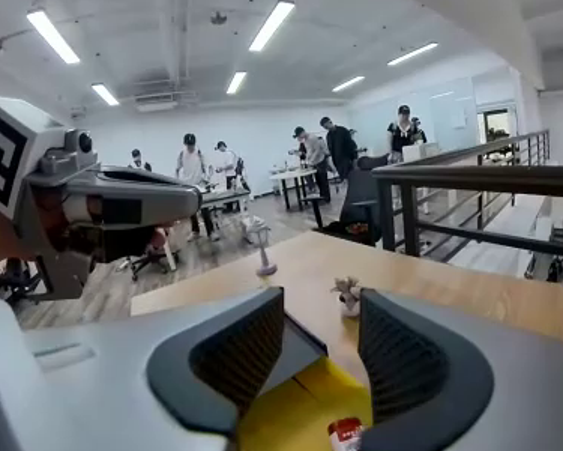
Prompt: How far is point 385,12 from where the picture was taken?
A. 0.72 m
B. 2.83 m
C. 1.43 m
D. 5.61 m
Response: B.

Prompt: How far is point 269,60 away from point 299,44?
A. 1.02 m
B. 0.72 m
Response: A.

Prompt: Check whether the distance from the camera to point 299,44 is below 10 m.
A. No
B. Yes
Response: B.

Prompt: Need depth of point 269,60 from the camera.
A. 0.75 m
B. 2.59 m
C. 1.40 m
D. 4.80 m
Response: D.

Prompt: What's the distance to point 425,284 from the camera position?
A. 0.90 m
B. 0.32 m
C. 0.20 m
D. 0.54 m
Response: D.

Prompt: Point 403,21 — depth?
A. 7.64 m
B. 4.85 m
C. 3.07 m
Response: C.

